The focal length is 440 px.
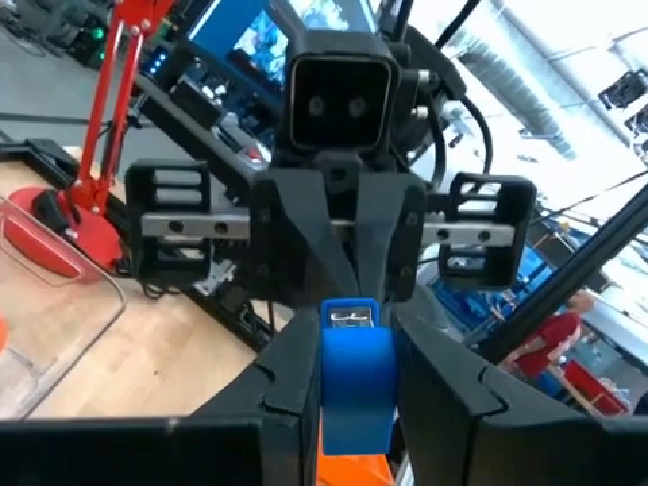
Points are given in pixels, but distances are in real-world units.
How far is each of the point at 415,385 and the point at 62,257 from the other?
0.51 m

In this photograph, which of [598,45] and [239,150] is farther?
[598,45]

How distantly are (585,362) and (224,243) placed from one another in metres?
4.86

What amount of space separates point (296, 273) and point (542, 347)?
15.635 ft

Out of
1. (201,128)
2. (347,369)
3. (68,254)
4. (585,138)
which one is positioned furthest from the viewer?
(585,138)

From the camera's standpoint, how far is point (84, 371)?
41.2 centimetres

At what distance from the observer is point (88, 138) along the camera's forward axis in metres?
0.52

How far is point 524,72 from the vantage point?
373.3 centimetres

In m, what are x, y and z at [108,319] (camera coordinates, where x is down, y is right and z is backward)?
(0.088, -0.249, -0.496)

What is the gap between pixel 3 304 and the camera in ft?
1.32

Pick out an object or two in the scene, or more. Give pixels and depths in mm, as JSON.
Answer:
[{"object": "blue stapler", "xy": [355, 371], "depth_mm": 95}]

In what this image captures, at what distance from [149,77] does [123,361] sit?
74.4 cm

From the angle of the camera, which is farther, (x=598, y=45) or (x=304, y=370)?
(x=598, y=45)

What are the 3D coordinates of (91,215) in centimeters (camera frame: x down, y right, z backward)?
(-3.5, -29.8, -54.9)

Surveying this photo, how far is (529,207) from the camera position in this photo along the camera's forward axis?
0.669ft

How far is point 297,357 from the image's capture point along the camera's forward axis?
0.255ft

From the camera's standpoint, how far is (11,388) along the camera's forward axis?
34.6cm

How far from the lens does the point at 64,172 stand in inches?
25.17
